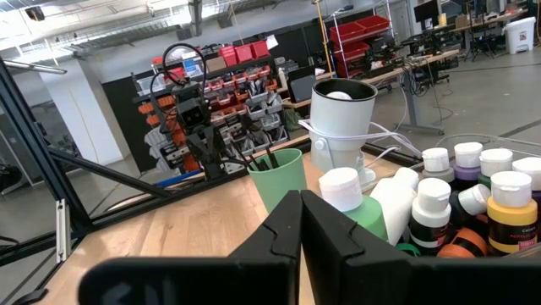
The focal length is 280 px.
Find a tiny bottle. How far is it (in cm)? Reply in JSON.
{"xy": [431, 208], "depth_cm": 26.7}
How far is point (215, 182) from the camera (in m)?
0.749
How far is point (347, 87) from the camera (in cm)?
47.9
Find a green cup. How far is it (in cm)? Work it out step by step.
Pixel: (279, 180)
Edges: (257, 191), (301, 162)
Span in pixels = sqrt((301 - 257)^2 + (191 - 162)^2) = 53 px
Real span: about 7.8 cm
Distance = focal length * real span / span in pixels = 280 * 7.8 / 53 = 41.2 cm
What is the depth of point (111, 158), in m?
4.613
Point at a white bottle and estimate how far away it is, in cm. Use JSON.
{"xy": [393, 191], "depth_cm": 30.2}
